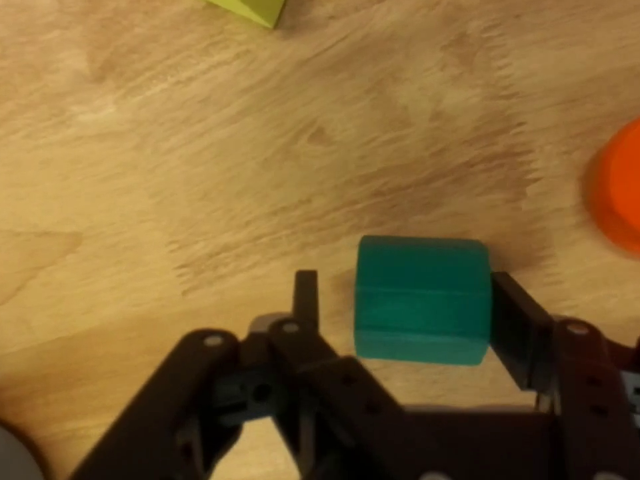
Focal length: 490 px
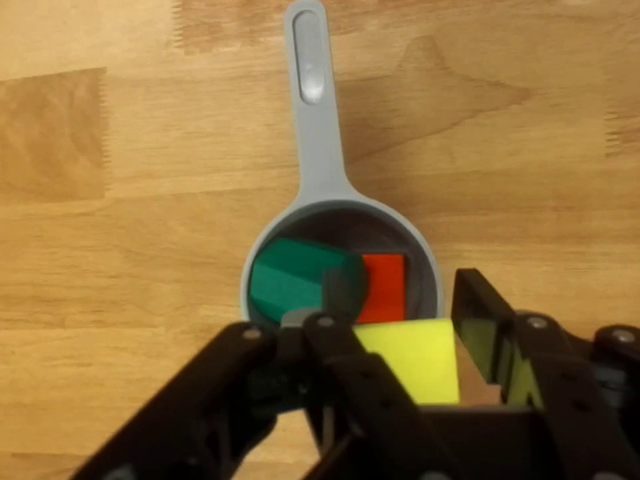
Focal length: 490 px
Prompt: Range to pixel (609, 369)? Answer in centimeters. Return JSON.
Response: {"result_cm": 11.6}

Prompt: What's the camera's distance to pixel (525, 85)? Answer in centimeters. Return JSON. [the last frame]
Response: {"result_cm": 24.4}

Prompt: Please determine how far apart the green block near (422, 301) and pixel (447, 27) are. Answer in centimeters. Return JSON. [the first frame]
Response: {"result_cm": 9.0}

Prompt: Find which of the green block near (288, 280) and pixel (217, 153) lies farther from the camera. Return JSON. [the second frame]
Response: {"result": "pixel (217, 153)"}

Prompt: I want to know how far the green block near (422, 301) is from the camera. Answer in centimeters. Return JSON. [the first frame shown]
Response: {"result_cm": 13.8}

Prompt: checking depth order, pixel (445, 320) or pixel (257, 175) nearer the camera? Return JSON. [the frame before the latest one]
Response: {"result": "pixel (445, 320)"}

